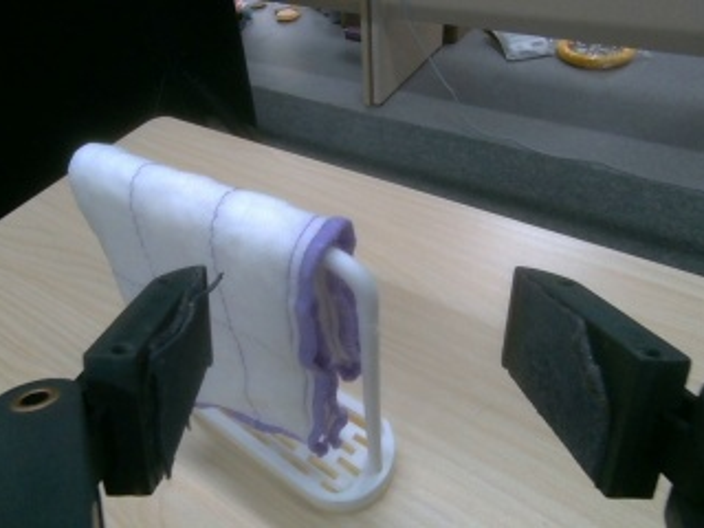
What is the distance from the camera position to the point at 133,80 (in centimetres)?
130.8

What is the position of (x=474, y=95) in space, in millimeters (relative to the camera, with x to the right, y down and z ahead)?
(442, -616, 1786)

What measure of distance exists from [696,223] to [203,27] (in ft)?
4.652

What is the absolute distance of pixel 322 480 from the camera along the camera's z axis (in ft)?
0.921

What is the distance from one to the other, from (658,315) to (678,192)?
1.233 m

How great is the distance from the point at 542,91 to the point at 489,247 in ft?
5.229

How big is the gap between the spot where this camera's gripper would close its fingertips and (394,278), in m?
0.293

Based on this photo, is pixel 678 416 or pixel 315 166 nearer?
pixel 678 416

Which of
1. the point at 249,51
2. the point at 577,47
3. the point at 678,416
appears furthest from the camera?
the point at 249,51

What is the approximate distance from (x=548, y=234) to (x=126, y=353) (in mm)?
417

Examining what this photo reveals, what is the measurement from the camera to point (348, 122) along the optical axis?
172.7 centimetres

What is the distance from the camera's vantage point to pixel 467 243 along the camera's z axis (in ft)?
1.400

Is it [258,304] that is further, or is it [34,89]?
[34,89]

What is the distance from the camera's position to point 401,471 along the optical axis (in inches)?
11.70

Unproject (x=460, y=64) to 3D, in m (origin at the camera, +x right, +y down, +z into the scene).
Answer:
(0.432, -0.799, 1.955)

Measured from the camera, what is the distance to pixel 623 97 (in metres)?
1.718

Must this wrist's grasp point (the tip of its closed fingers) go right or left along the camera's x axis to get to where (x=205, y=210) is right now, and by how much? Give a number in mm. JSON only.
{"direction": "left", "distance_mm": 53}

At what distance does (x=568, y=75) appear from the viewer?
1.848 meters

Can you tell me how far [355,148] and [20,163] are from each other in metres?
0.975

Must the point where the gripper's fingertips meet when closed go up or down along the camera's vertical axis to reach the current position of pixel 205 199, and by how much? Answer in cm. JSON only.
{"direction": "up", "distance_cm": 3.0}

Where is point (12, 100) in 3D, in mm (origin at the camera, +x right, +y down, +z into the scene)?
(-769, -371, 1016)

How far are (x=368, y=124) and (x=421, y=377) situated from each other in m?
1.485

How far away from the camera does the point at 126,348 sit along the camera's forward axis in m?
0.066

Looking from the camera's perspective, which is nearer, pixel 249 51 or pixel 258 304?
pixel 258 304

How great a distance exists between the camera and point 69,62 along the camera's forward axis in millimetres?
1114

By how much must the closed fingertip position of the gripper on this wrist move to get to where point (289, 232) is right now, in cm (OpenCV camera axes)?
(-2.1, -1.7, 4.5)

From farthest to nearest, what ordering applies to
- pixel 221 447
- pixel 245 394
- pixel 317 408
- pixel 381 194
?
pixel 381 194 → pixel 221 447 → pixel 245 394 → pixel 317 408
